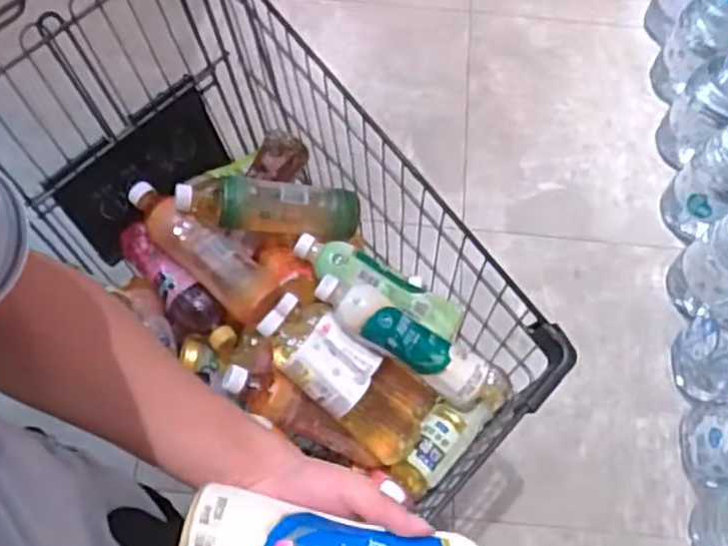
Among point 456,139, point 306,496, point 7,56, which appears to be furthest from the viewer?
point 456,139

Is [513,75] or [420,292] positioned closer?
[420,292]

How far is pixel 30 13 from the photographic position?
729mm

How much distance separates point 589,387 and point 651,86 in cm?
79.7

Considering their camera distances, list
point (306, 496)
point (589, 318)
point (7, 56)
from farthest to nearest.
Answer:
1. point (589, 318)
2. point (7, 56)
3. point (306, 496)

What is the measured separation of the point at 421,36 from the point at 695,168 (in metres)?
0.77

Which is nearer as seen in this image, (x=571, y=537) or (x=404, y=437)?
(x=404, y=437)

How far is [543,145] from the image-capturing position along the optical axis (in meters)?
1.79

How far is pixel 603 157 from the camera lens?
1752 millimetres

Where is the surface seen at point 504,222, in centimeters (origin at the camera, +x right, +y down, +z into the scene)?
(32.9, -11.7, 168.9)

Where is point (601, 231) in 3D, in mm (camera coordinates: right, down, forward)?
(548, -94, 1665)

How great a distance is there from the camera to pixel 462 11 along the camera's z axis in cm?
193.4

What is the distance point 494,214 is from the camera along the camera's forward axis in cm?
170.5

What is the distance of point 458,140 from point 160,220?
3.593ft

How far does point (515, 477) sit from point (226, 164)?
882mm

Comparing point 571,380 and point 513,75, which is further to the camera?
point 513,75

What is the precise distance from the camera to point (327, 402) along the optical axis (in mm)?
805

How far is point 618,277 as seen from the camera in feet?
5.39

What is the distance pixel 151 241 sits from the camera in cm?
89.5

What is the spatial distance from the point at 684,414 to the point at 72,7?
4.496 ft

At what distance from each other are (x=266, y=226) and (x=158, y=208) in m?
0.14

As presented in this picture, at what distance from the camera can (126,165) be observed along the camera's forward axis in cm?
90.8

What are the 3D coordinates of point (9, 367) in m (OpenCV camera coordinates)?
(-0.216, 0.058, 0.433)
